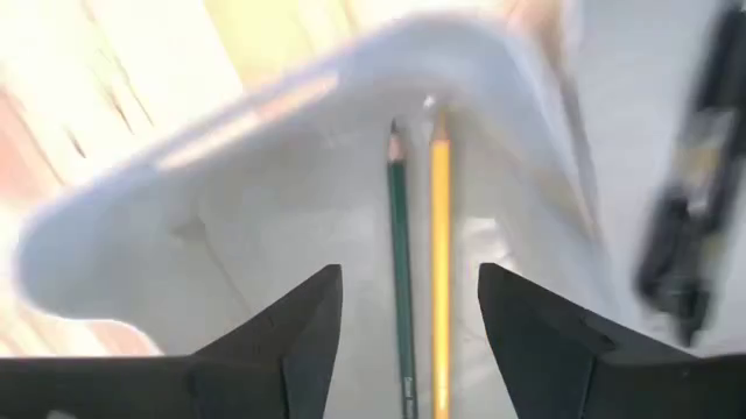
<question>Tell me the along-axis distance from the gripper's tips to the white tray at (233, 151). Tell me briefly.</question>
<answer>Something like 2.6 inches.</answer>
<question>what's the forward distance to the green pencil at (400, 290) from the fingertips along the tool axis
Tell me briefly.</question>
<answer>That'd be 2.2 inches.</answer>
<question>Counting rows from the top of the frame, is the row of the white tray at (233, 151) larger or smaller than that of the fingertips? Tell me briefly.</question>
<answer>The row number is smaller for the white tray at (233, 151).</answer>
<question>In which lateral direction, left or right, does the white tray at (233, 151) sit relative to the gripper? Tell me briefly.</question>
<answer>Left, judging by the image.</answer>
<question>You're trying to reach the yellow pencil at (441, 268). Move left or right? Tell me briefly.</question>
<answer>Looks like right.</answer>
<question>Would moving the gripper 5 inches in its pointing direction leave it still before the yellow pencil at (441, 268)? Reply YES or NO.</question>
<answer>NO</answer>
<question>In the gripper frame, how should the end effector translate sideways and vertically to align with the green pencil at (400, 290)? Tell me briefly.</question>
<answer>It's 0.1 inches to the right and 1.6 inches down.</answer>
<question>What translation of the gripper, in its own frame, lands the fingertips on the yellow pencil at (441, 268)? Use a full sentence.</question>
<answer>Shift 0.8 inches to the right, 1.1 inches down and 2.2 inches forward.</answer>
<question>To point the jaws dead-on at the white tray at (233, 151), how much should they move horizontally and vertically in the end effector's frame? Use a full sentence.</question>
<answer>Move the gripper 2.8 inches to the left and 0.9 inches up.</answer>
